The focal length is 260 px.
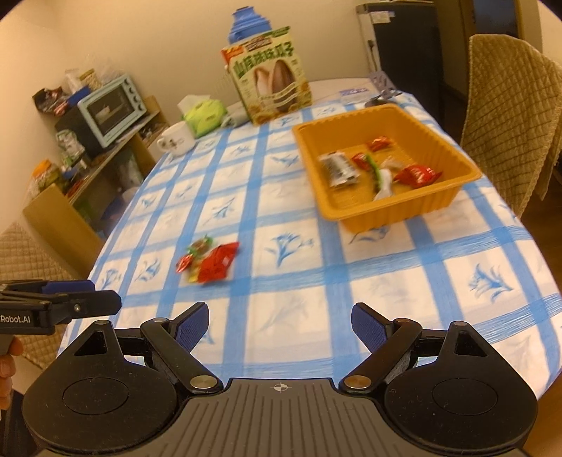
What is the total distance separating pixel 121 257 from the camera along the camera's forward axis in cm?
47.5

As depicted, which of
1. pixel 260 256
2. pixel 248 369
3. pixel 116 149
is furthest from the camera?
pixel 116 149

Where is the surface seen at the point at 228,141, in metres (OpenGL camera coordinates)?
(-0.143, 0.278, -0.678)

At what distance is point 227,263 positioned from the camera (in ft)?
1.186

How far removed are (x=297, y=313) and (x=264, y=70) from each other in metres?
0.611

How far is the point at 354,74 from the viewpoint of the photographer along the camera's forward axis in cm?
114.4

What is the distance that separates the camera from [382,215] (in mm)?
306

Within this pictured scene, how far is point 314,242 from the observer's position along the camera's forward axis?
35.0 centimetres

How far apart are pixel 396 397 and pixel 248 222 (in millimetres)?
381

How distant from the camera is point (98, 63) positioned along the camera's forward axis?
1022mm

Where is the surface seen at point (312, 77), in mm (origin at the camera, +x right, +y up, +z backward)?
(170, 872, -1185)

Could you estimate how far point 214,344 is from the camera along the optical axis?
28.9cm

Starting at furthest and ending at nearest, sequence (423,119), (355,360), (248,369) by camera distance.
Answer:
(423,119) → (248,369) → (355,360)

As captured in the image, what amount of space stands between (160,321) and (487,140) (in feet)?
3.458

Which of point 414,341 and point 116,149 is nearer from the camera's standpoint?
point 414,341

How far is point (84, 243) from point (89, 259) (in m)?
0.114

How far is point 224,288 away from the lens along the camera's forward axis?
34.1 centimetres

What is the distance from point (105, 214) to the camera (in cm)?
122.7

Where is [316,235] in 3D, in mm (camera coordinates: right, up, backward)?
(49, 11, -357)

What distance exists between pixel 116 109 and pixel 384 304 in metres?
1.570

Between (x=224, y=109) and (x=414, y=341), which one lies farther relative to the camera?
(x=224, y=109)

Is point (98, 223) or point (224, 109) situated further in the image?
point (98, 223)

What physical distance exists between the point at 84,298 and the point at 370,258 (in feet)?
0.973
